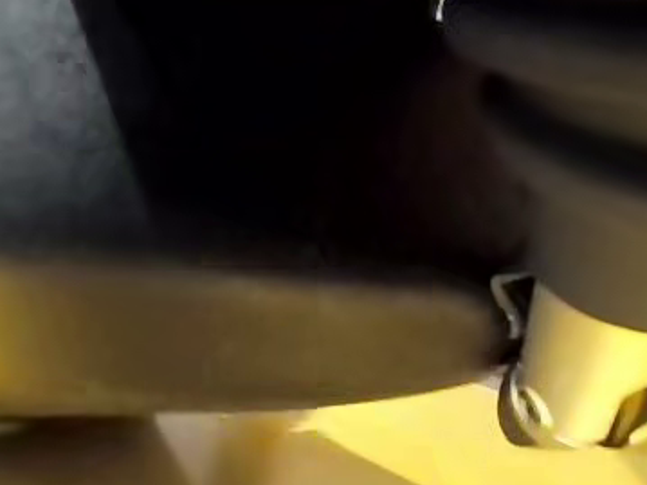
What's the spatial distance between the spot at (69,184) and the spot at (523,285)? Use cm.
7.2 cm.
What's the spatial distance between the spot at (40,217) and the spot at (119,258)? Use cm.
1.1 cm.
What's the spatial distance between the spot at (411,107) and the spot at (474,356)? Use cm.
4.3 cm.
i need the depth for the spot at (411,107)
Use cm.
8.9 cm.
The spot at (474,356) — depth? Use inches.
3.8 in.
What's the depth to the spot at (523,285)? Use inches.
3.8 in.
